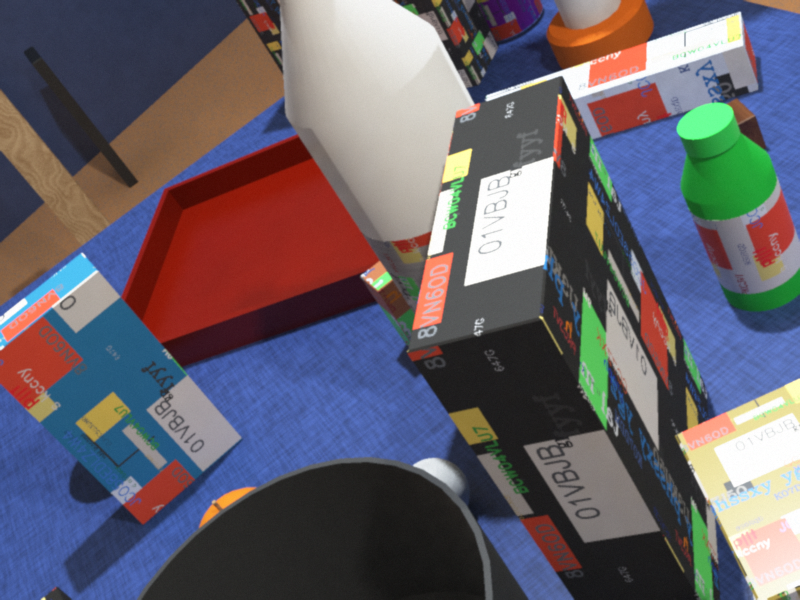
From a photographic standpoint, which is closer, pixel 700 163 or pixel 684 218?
pixel 700 163

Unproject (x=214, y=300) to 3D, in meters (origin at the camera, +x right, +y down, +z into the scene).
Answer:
(-0.158, 0.000, 0.940)

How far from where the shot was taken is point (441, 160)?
0.555 m

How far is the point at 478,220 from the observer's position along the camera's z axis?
1.456ft

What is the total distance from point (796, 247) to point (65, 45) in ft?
10.848

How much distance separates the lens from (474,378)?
0.409 metres

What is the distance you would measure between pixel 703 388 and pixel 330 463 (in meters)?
0.215

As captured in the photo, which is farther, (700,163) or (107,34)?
(107,34)

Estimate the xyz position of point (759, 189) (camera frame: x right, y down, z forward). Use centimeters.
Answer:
(19.2, -5.9, 59.1)

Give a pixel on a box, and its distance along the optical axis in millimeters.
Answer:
(564, 353), 397 millimeters

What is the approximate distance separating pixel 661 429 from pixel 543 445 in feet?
0.309

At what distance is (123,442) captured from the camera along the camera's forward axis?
74.0cm

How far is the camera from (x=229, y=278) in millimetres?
955

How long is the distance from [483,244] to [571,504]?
0.374 feet

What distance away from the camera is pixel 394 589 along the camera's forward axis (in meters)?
0.604

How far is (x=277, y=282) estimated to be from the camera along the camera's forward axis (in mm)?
913

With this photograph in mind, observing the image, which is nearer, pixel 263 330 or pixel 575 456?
pixel 575 456

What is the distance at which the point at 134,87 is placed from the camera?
374.0 cm
